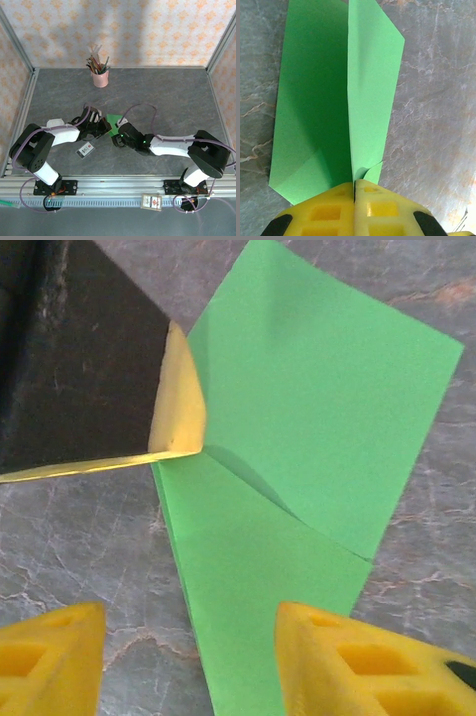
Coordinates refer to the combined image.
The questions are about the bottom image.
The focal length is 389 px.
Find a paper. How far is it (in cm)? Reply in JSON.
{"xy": [314, 418], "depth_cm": 15.8}
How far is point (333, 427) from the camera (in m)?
0.156
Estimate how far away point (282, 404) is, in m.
0.161
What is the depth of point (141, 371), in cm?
9.3
